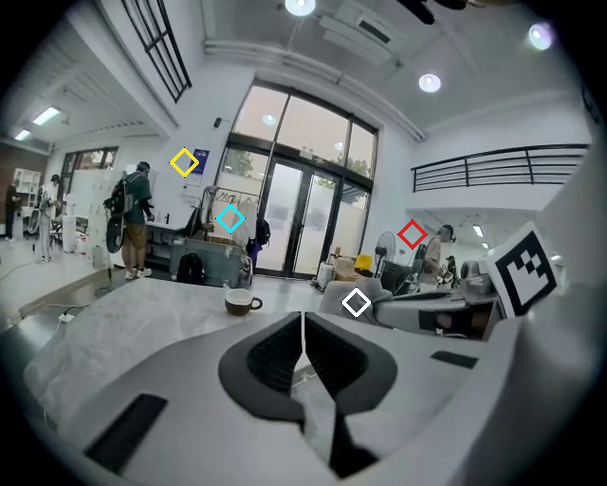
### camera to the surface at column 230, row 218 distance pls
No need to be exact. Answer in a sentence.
Relative to the camera, the surface at column 230, row 218 sits at a depth of 2.4 metres.

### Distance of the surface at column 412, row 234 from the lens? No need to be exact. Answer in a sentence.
The camera sees the surface at column 412, row 234 at a depth of 3.7 metres.

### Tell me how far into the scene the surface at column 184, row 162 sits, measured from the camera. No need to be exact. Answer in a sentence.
From the viewpoint of this photo, the surface at column 184, row 162 is 1.9 metres away.

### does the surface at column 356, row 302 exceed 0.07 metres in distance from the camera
yes

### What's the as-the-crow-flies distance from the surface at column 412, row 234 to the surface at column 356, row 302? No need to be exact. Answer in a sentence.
Measured in 3D, the distance from the surface at column 412, row 234 to the surface at column 356, row 302 is 4.8 metres.

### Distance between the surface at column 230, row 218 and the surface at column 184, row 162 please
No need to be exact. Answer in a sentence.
The segment joining the surface at column 230, row 218 and the surface at column 184, row 162 has a length of 1.3 metres.

